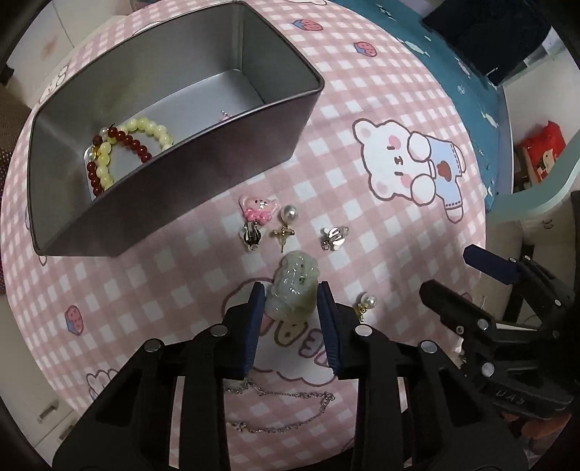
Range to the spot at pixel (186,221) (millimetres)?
approx. 123 mm
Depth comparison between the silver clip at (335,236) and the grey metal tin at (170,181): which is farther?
the silver clip
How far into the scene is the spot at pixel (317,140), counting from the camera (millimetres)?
approx. 143 mm
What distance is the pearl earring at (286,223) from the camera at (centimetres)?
approx. 13.1 cm
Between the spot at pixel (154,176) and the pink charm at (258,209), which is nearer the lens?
the spot at pixel (154,176)
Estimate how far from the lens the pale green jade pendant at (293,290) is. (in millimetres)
approx. 127 mm
